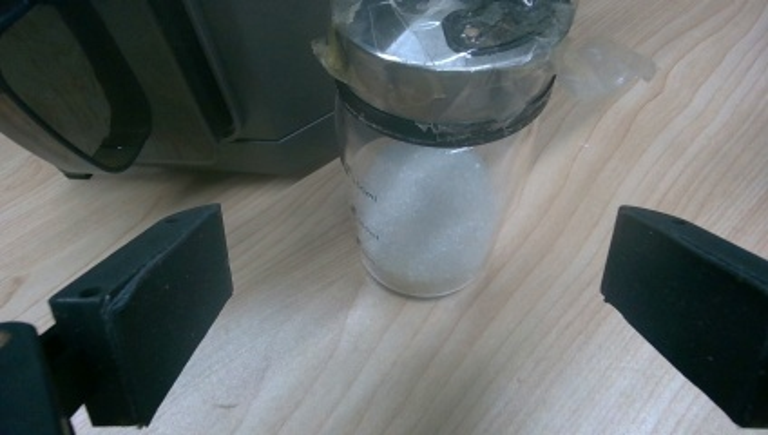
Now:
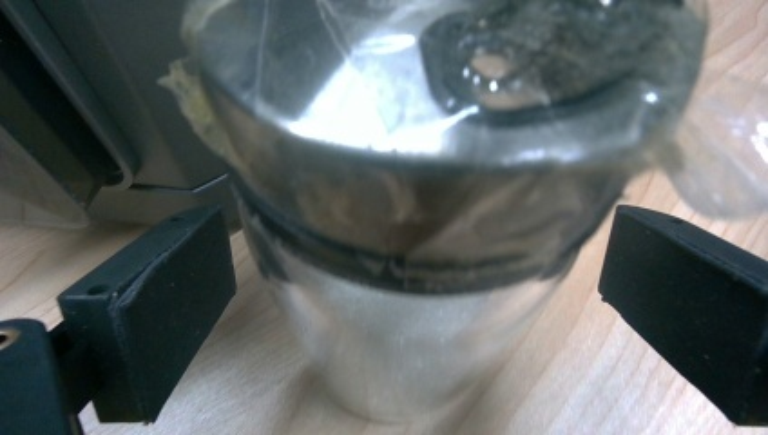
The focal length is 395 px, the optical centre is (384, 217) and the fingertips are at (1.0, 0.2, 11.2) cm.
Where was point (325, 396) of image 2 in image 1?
[376, 284]
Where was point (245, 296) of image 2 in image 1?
[313, 222]
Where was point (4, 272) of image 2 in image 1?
[136, 212]
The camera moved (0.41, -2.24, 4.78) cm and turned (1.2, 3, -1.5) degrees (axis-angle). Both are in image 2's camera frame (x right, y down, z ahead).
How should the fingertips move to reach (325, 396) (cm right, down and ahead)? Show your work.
Same point in image 1: (376, 284)
Lens distortion: small
Corrected for the turn = (376, 284) rotated by (-1.2, -3, 1.5) degrees = (353, 292)
Disparity in y = 292 - 396 = -104 px
Pixels from centre = 292 - 217 = 75 px
Depth = (focal length * move down - pixels from centre * move ahead) / disparity = (395 * (-2.24) - 75 * 4.78) / (-104) = (-884.8 - 358.5) / (-104) = -1243.3 / (-104) = 12.0 cm
Right of the camera = (x - centre x) * depth / focal length = (325 - 384) * 12.0 / 395 = -1.8 cm
Down from the camera = (y - centre y) * depth / focal length = (396 - 217) * 12.0 / 395 = 5.4 cm
From the fingertips = (right, down, depth) - fingertips = (-1.8, 5.4, 12.0) - (1.0, 0.2, 11.2) = (-2.8, 5.2, 0.8) cm
If I closed now, would that point be between the fingertips? no
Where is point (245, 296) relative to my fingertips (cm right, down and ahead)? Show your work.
Same point in image 1: (313, 222)
Lens distortion: small
Corrected for the turn = (313, 222) rotated by (-1.2, -3, 1.5) degrees = (291, 228)
Disparity in y = 228 - 296 = -68 px
Pixels from centre = 228 - 217 = 11 px
Depth = (focal length * move down - pixels from centre * move ahead) / disparity = (395 * (-2.24) - 11 * 4.78) / (-68) = (-884.8 - 52.58) / (-68) = -937.38 / (-68) = 13.8 cm
Right of the camera = (x - centre x) * depth / focal length = (245 - 384) * 13.8 / 395 = -4.9 cm
Down from the camera = (y - centre y) * depth / focal length = (296 - 217) * 13.8 / 395 = 2.8 cm
From the fingertips = (right, down, depth) - fingertips = (-4.9, 2.8, 13.8) - (1.0, 0.2, 11.2) = (-5.9, 2.6, 2.6) cm
If I closed now, would that point be between the fingertips? no
